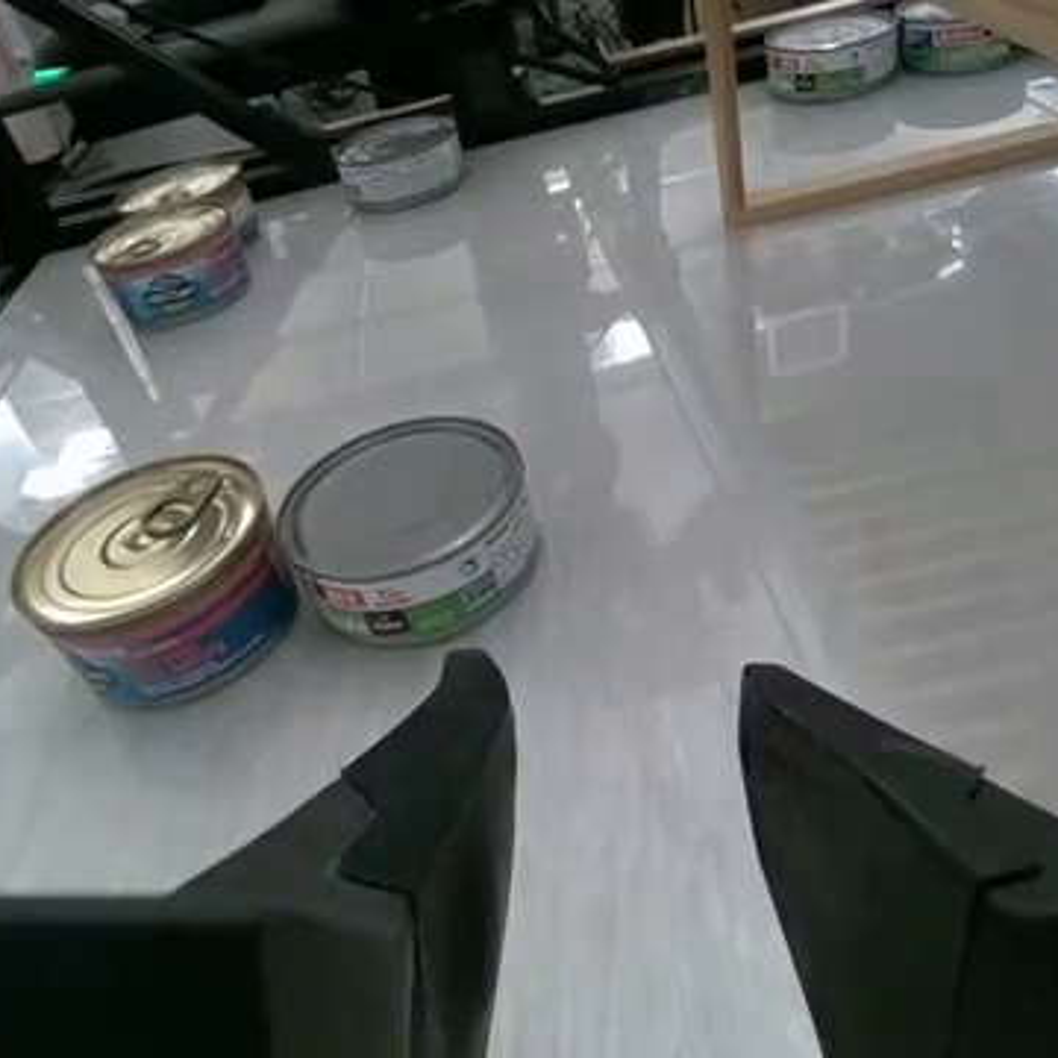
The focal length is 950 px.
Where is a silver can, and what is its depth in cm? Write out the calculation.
Location: (401, 160)
Edges: (341, 181), (460, 147)
Span in the image = √((460 - 341)² + (181 - 147)²) = 124 px
Real span ≈ 8.2 cm
Distance from the camera = focal length × real span / span in the image = 950 × 8.2 / 124 = 62.8 cm
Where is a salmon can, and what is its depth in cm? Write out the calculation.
Location: (166, 260)
Edges: (106, 281), (240, 248)
Span in the image = √((240 - 106)² + (281 - 248)²) = 138 px
Real span ≈ 7.7 cm
Distance from the camera = focal length × real span / span in the image = 950 × 7.7 / 138 = 53.0 cm
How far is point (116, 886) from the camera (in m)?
0.261
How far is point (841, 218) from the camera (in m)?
0.489
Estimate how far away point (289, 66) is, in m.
0.910
